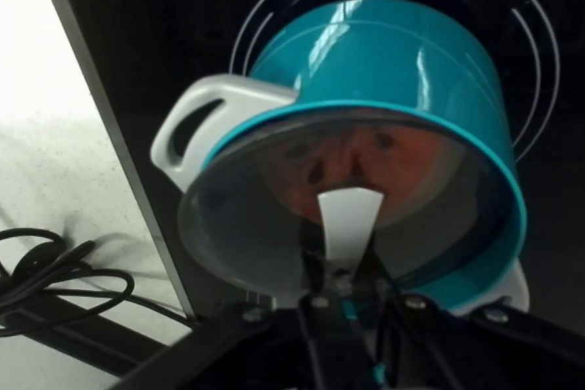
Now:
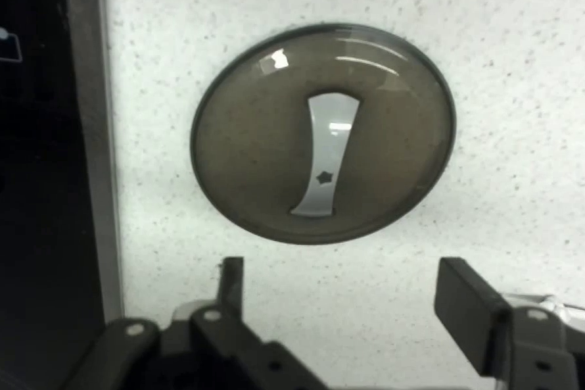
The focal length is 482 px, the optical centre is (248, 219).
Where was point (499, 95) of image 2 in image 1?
out of view
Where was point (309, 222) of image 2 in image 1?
out of view
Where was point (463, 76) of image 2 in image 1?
out of view
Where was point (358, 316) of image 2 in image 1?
out of view
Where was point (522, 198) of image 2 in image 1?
out of view
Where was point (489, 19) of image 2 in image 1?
out of view
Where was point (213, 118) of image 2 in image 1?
out of view
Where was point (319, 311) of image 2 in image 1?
out of view
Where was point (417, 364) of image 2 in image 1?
out of view
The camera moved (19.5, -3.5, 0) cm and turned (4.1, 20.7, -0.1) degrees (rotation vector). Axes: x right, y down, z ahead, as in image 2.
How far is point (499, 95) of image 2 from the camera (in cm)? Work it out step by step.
Match in image 1: out of view, so can't triangulate
Depth ≈ 18.5 cm
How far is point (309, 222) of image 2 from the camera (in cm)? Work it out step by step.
Match in image 1: out of view, so can't triangulate
Depth ≈ 22.2 cm
